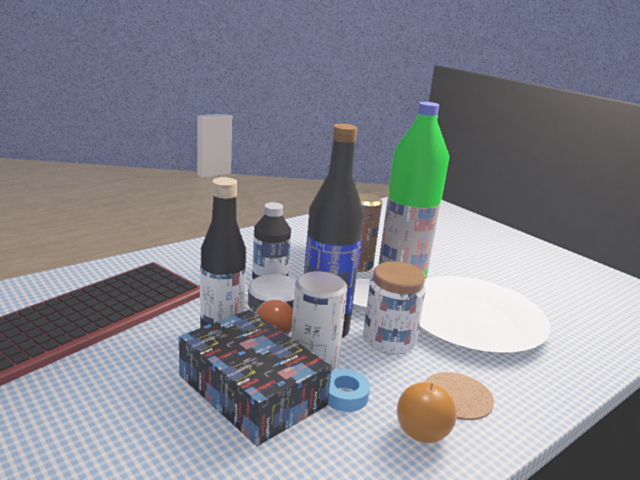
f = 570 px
Of the two, the coaster located at 465,394 and the bottle located at 415,192, which one is farther back? -> the bottle
Estimate the distance from the camera to pixel 67,300. I need it in centimeters. -> 83.5 cm
Do you think the box located at 254,374 or the jar located at 394,307 is closer to the camera? -> the box
For pixel 234,333 and pixel 605,290, whose distance to the camera is larger? -> pixel 605,290
Tell me the distance from the viewpoint to pixel 54,178. I need it in centimeters. -> 369.8 cm
